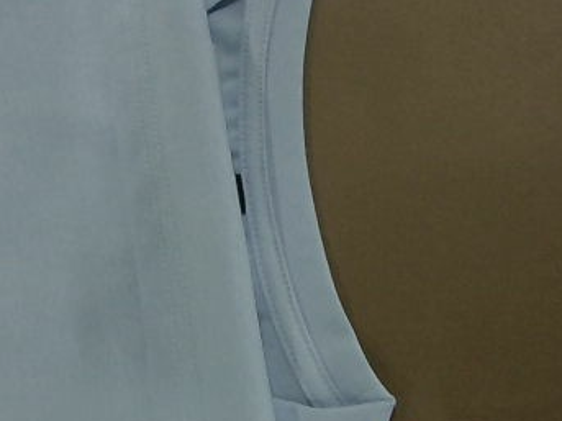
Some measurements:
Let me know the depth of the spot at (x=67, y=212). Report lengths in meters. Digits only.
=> 0.299
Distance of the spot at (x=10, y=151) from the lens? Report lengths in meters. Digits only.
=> 0.311
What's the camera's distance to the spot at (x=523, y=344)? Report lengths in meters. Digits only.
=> 0.242
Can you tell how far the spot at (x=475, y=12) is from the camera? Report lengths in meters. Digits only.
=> 0.262
